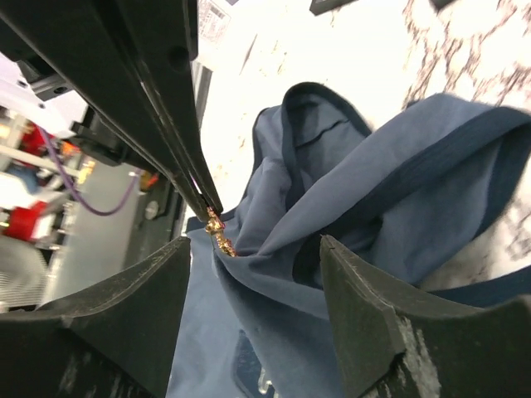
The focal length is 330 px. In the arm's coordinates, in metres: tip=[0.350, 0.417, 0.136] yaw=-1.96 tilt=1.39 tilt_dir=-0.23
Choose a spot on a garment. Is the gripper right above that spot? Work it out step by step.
Garment: pixel (404, 192)
Going straight down, the gripper lands at: (281, 253)
Gap right in the image ≈ 0.052 m
Gap up in the image ≈ 0.032 m
Image right, in the arm's axes = (cos(yaw), sin(yaw)) = (cos(-1.96), sin(-1.96)) = (-0.379, -0.925)
Image up, in the arm's axes = (-sin(yaw), cos(yaw)) = (0.925, -0.379)
Move = gap right × image right + gap up × image up = 0.052 × (-0.379, -0.925) + 0.032 × (0.925, -0.379) = (0.010, -0.060) m
Target = tip + move = (0.350, 0.417) + (0.010, -0.060) = (0.360, 0.357) m
Distance to move = √(0.010² + (-0.060)²) = 0.061 m
Lined up (within 0.02 m)? 0.061 ≥ 0.02, so no
